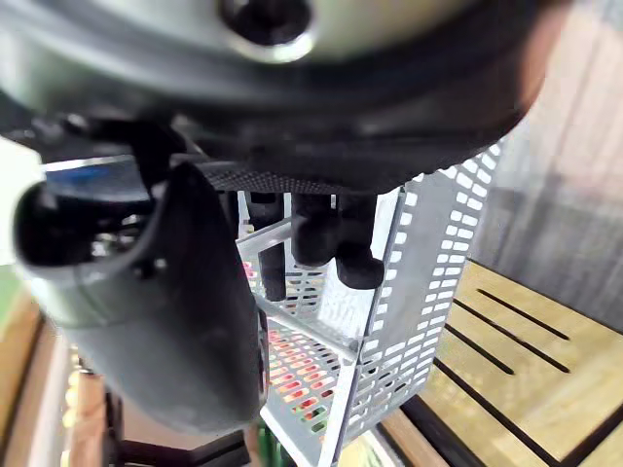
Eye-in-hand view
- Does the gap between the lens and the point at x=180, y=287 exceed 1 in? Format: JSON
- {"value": true}
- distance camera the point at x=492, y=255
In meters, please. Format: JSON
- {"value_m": 0.915}
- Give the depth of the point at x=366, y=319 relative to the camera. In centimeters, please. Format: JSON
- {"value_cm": 21.7}
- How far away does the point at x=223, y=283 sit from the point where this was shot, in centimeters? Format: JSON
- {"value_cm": 7.2}
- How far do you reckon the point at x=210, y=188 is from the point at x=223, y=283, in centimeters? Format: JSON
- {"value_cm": 2.3}
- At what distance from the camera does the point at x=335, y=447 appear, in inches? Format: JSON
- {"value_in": 9.8}
